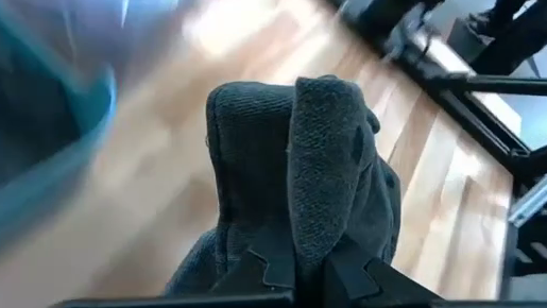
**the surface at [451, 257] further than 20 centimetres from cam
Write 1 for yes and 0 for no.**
1

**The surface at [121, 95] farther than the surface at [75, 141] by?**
7.3 centimetres.

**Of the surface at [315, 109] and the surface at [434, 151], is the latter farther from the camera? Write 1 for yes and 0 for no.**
1

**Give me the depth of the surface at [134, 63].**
36.5 centimetres.

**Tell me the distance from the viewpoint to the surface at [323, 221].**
8.5 centimetres.

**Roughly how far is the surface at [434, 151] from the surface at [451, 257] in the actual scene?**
16.9 centimetres.

